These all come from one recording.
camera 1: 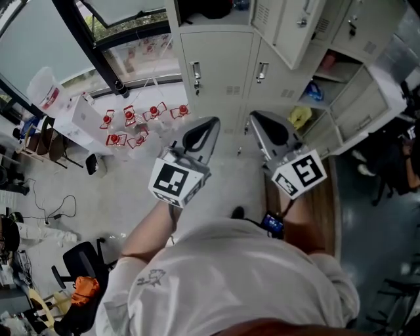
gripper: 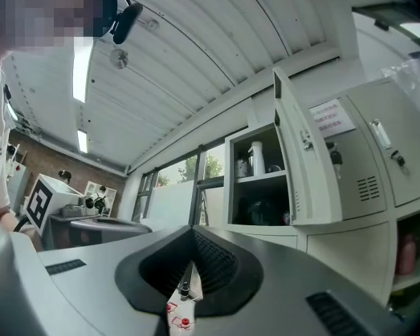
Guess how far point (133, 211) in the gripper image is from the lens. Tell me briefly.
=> Roughly 3.1 metres from the viewpoint.
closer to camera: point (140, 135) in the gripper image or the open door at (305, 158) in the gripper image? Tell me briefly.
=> The open door at (305, 158) in the gripper image is nearer.
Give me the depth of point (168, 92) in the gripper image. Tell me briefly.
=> Estimated at 1.4 metres.
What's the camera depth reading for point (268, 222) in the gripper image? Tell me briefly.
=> 0.4 metres from the camera.
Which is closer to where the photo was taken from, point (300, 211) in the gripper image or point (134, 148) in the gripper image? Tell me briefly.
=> Point (300, 211) in the gripper image is the nearer one.
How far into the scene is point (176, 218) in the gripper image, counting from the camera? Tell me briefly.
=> It's 1.9 metres away.
